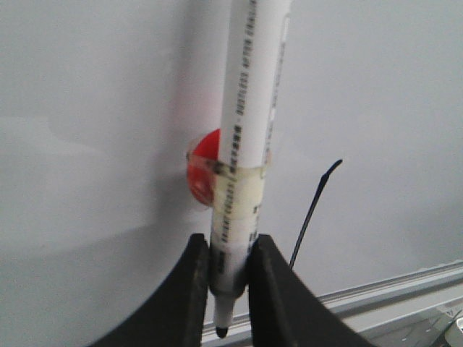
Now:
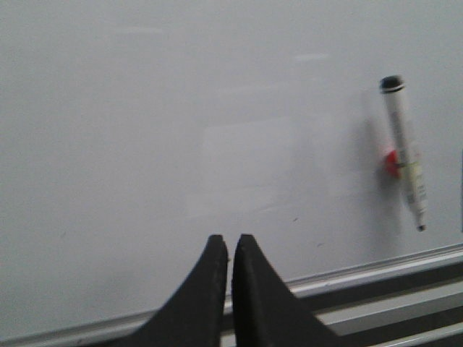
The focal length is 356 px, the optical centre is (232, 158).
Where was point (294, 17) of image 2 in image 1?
out of view
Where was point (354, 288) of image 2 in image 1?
out of view
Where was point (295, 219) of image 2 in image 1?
out of view
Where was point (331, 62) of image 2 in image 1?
out of view
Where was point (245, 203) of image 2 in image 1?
out of view
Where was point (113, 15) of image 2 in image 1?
out of view
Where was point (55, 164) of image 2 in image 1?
out of view
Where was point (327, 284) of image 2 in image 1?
out of view
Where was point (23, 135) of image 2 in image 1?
out of view
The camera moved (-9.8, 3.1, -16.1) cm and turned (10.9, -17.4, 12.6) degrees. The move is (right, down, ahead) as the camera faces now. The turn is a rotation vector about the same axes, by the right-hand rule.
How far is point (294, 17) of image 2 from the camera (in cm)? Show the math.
In image 1: out of view, so can't triangulate
Estimated depth ~ 24.5 cm
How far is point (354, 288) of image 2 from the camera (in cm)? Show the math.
In image 1: out of view, so can't triangulate
Estimated depth ~ 32.8 cm
